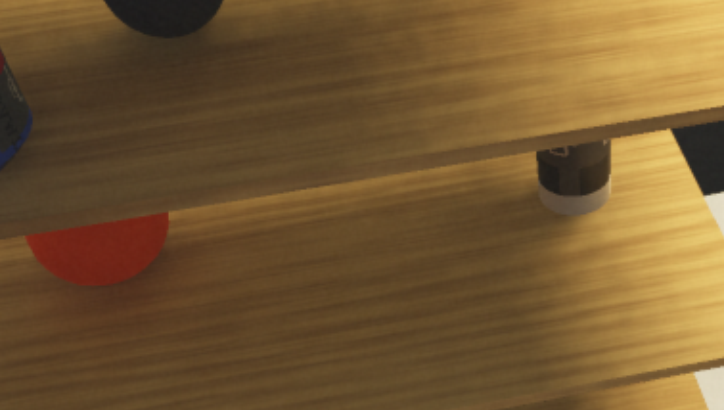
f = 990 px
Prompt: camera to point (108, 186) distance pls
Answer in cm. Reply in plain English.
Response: Approximately 41.0cm.

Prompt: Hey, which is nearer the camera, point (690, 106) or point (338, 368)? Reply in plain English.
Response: Pretty sure it's point (690, 106).

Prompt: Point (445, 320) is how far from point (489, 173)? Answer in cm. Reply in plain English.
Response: Roughly 12.8cm in a straight line.

